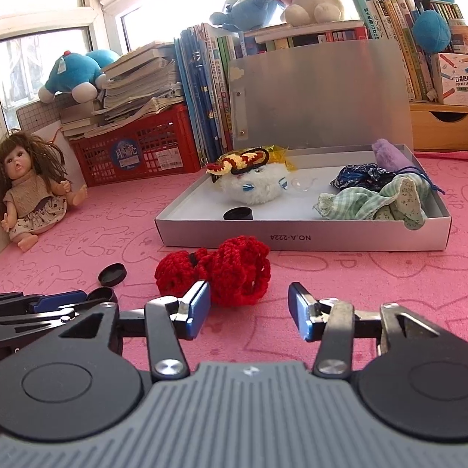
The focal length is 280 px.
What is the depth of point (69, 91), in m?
0.51
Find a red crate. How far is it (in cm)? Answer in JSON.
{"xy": [156, 144], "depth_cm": 55.2}
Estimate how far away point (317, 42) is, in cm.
41.8
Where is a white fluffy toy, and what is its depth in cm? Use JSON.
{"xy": [251, 180], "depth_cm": 33.7}
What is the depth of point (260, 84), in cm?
45.4
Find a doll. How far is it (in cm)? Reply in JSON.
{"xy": [31, 191], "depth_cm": 43.7}
